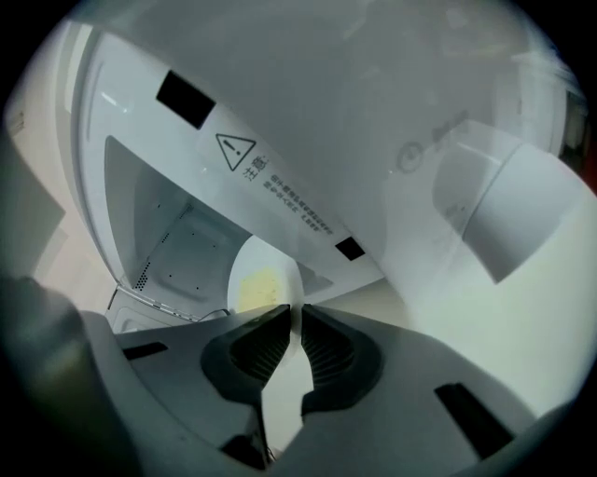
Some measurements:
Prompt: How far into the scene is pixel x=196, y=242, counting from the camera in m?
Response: 0.325

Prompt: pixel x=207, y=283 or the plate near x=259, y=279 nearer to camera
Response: plate near x=259, y=279

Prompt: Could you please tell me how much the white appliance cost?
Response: I'm afraid the photo doesn't show what it cost.

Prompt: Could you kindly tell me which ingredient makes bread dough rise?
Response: Usually yeast.

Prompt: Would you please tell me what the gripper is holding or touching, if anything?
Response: It appears to be holding the edge of a white plate.

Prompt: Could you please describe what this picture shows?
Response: A fisheye view from a gripper shows its dark-tipped jaws at a white plate with something pale yellow on it, in front of an open white appliance that looks like a microwave.

